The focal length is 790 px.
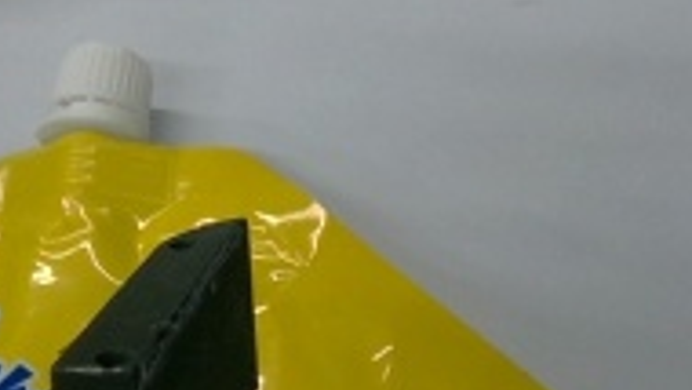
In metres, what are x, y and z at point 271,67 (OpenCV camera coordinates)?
(-0.017, -0.030, 0.193)

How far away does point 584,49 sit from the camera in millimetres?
181

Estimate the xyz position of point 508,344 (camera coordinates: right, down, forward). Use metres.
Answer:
(0.031, 0.028, 0.146)

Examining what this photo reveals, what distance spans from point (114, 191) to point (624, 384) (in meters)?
0.105

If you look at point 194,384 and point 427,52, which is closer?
point 194,384

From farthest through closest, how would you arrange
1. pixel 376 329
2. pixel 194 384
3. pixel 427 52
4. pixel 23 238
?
pixel 427 52 → pixel 23 238 → pixel 376 329 → pixel 194 384

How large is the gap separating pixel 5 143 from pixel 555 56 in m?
0.130

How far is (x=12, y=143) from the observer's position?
7.58 inches

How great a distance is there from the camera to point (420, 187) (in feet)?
0.550

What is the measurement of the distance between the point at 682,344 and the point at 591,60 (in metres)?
0.071

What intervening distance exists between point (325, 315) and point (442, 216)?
0.035 metres

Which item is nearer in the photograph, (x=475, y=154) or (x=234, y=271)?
(x=234, y=271)

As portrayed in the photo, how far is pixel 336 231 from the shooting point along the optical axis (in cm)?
15.3

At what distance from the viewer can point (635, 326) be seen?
5.64 inches

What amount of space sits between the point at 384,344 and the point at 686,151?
79mm

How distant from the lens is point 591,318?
14.5cm

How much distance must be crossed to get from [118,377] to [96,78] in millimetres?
115

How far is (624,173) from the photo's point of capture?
0.161 metres

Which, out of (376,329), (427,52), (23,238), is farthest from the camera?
(427,52)

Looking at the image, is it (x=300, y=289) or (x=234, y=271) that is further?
(x=300, y=289)

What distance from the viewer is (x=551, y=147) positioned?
0.551 ft

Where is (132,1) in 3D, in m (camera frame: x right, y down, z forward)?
(-0.054, -0.050, 0.213)

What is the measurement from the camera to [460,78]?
0.182 m
